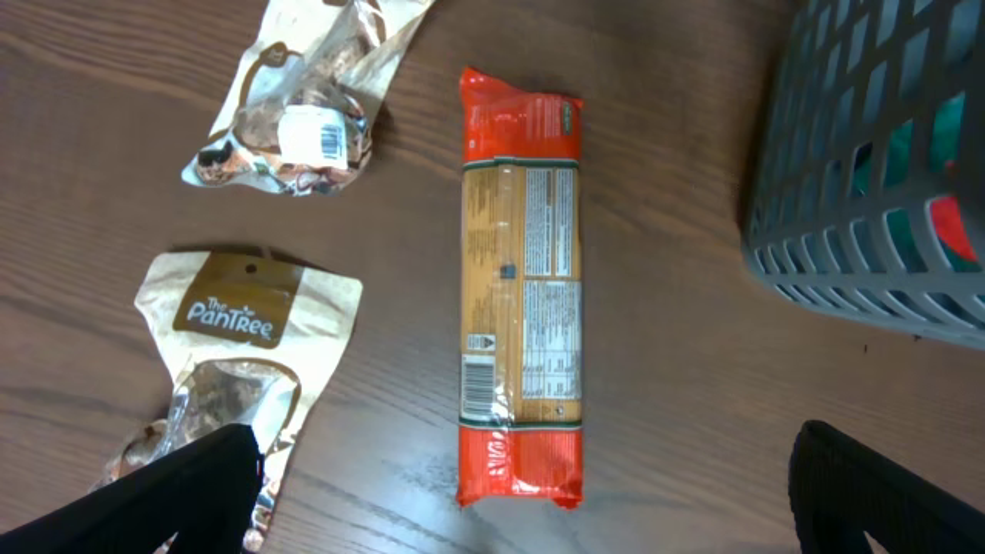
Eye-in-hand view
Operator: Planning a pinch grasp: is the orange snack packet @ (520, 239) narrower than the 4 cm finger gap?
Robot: No
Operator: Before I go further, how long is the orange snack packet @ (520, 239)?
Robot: I make the orange snack packet @ (520, 239) about 27.7 cm.
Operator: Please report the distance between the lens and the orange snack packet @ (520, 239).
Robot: Approximately 34.5 cm.
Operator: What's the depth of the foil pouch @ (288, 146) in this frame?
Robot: 34.1 cm.
